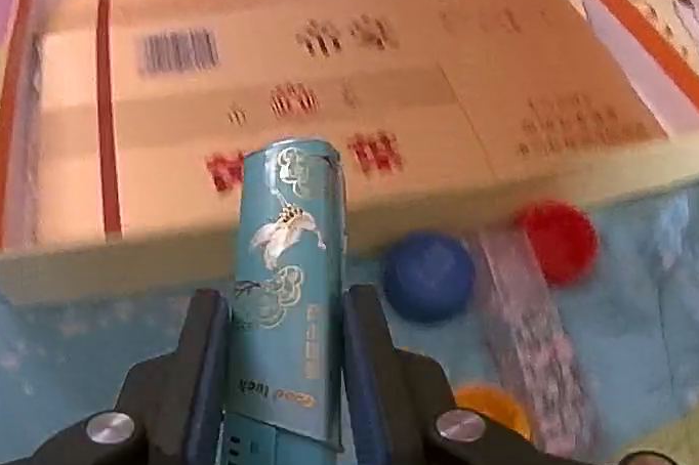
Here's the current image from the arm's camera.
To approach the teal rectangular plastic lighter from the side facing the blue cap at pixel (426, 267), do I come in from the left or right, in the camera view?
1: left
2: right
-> 2
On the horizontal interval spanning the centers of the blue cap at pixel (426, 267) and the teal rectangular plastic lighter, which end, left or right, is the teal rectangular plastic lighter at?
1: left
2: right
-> 1
